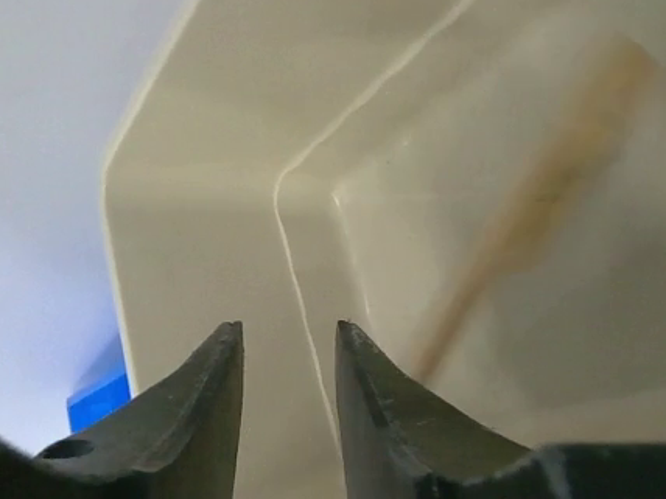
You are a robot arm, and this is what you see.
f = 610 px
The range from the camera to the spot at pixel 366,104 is 31 cm.
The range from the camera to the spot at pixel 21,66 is 33 cm.
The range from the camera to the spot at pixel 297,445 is 31 cm.
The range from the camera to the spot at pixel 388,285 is 35 cm.
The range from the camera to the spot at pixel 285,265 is 35 cm.
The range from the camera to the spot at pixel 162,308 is 31 cm.
